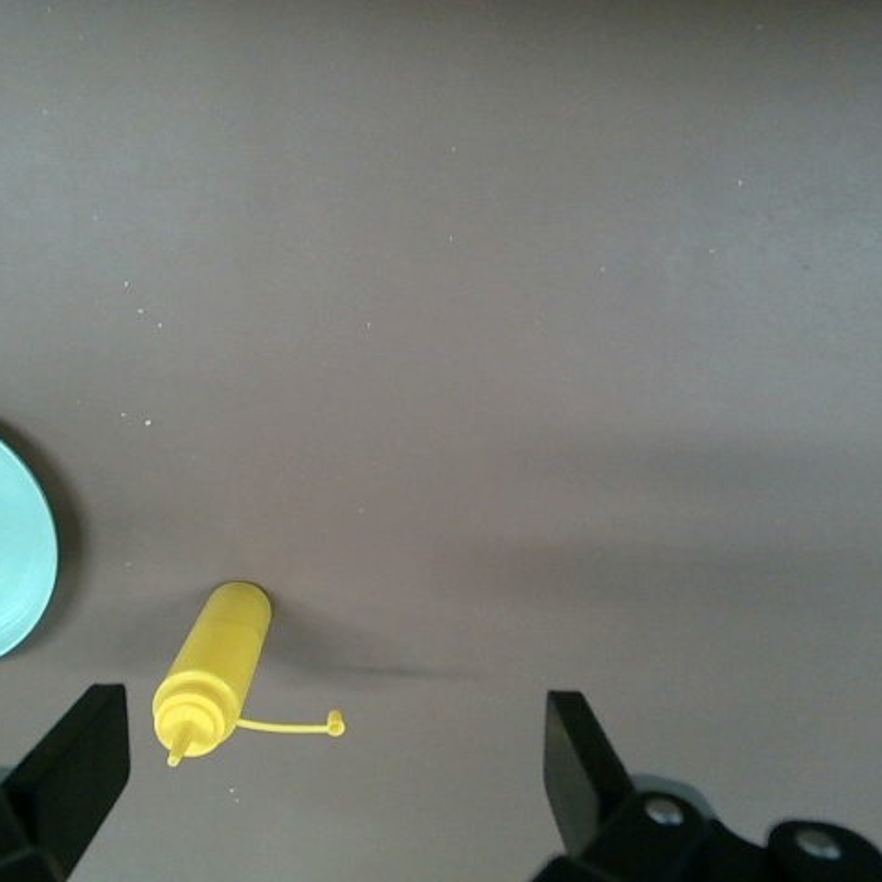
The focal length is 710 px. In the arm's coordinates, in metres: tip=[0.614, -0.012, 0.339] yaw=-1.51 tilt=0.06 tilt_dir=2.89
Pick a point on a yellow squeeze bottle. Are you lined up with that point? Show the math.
Yellow squeeze bottle: pixel (199, 697)
Spot straight below the gripper: (378, 447)
Offset right in the image ≈ -0.095 m
Offset up in the image ≈ -0.112 m
Image right, in the arm's axes = (cos(yaw), sin(yaw)) = (cos(-1.51), sin(-1.51)) = (0.061, -0.998)
Image up, in the arm's axes = (-sin(yaw), cos(yaw)) = (0.998, 0.061)
Move = offset right * image right + offset up * image up = -0.095 * (0.061, -0.998) + (-0.112) * (0.998, 0.061) = (-0.118, 0.088) m
Target = tip + move = (0.614, -0.012) + (-0.118, 0.088) = (0.496, 0.076) m
Length of the move = sqrt((-0.118)^2 + 0.088^2) = 0.147 m
Lined up (within 0.02 m)? 0.147 >= 0.02, so no
